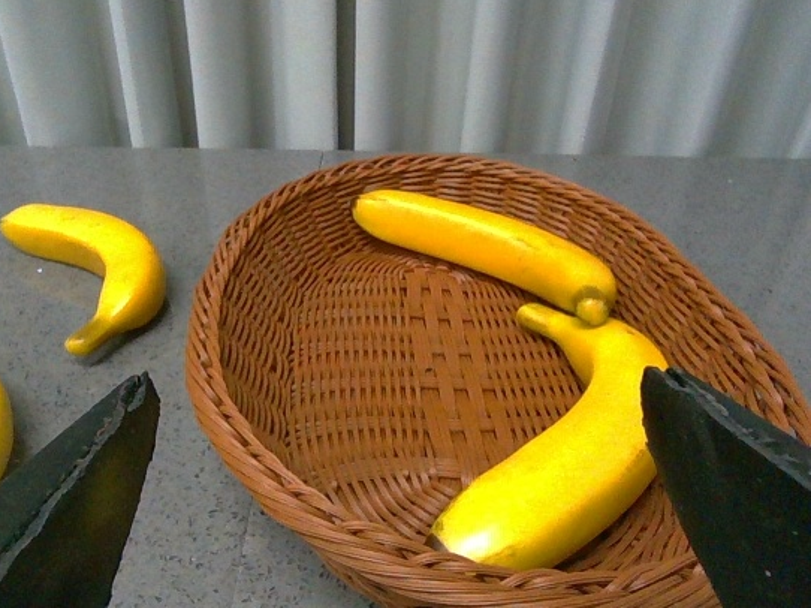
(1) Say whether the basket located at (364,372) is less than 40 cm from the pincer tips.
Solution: yes
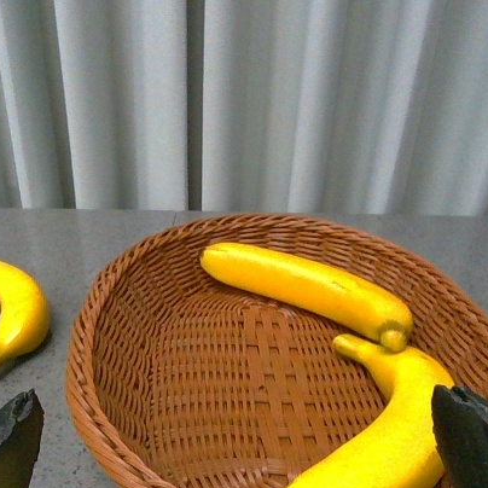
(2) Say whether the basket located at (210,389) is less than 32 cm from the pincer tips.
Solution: yes
